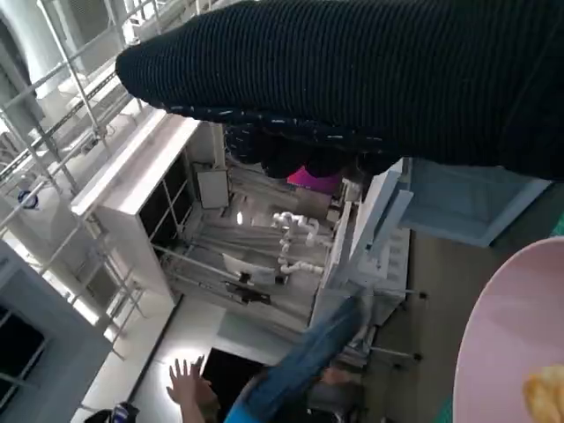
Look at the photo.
> Estimate how far from the lens the point at (330, 63) is. I need it in mm. Use a full sentence.
The distance between the lens and the point at (330, 63) is 74 mm.
> What's the depth to the point at (240, 30)? I need it in mm. Use a full sentence.
The estimated depth of the point at (240, 30) from the camera is 79 mm.
> Give the 3D distance separating the point at (319, 103) and the point at (429, 24). I need it in mm. Use a full sentence.
The real-world distance between the point at (319, 103) and the point at (429, 24) is approximately 25 mm.
> Looking at this photo, what's the depth of the point at (364, 51)? I need it in mm. Use a full sentence.
The point at (364, 51) is at a depth of 72 mm.
